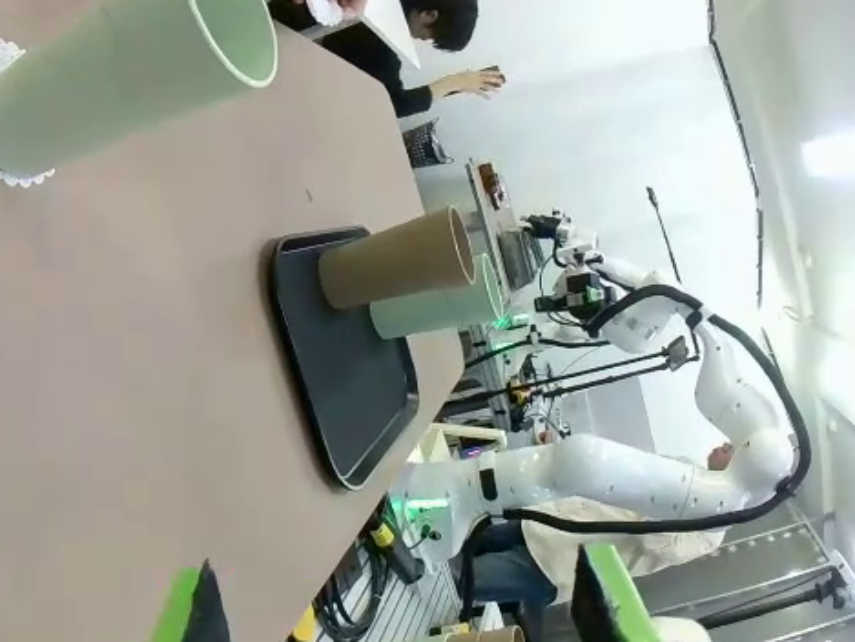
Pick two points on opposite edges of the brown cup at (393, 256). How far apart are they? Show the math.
Actual size ~ 6.9 cm
Edge pixels: (386, 231), (404, 294)
Size in pixels = sqrt((404 - 386)**2 + (294 - 231)**2) = 66 px
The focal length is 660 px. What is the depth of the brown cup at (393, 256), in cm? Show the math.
Distance = focal length * actual size / size in pixels = 660 * 6.9 / 66 = 69.0 cm
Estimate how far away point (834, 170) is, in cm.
272.0
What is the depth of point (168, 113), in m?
0.30
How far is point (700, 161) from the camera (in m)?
3.16
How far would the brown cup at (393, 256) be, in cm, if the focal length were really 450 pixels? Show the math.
Distance = focal length * actual size / size in pixels = 450 * 6.9 / 66 = 47.0 cm
